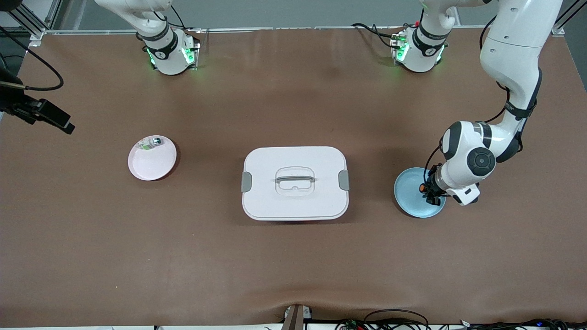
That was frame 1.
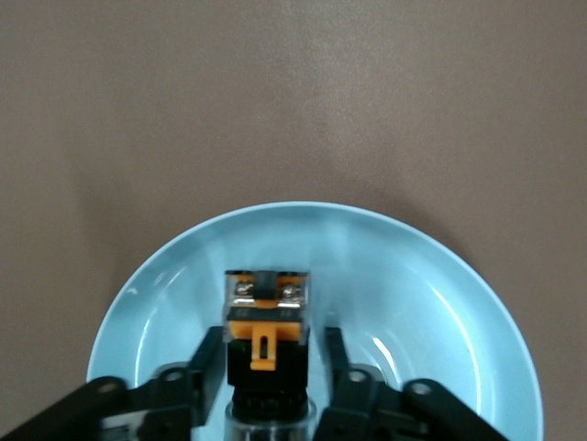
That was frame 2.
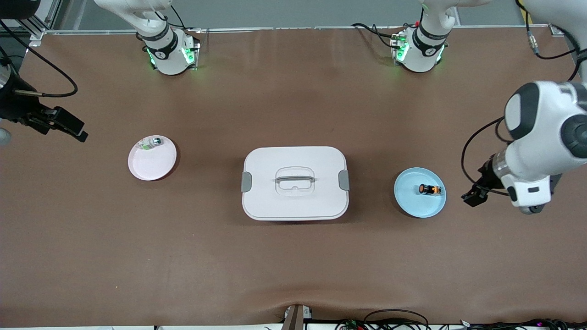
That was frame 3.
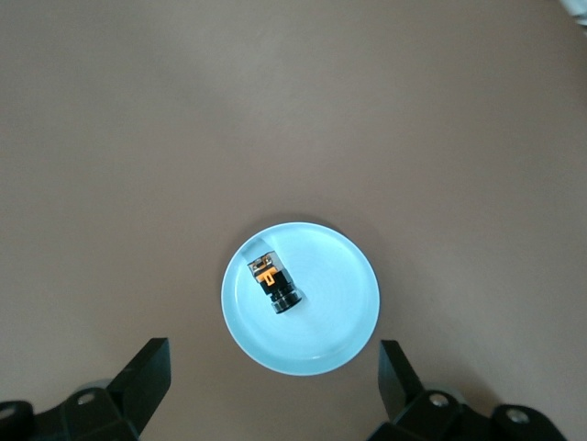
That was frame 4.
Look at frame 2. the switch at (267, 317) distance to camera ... 12.5 centimetres
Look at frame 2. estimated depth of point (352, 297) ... 15.5 centimetres
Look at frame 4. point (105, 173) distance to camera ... 43.7 centimetres
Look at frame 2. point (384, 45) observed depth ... 14.4 centimetres
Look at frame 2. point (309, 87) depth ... 14.9 centimetres
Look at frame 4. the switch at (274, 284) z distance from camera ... 39.8 centimetres
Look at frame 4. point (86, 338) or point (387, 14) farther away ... point (86, 338)
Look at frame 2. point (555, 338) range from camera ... 15.5 centimetres
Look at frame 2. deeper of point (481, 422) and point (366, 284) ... point (366, 284)
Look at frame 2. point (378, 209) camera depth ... 15.3 centimetres
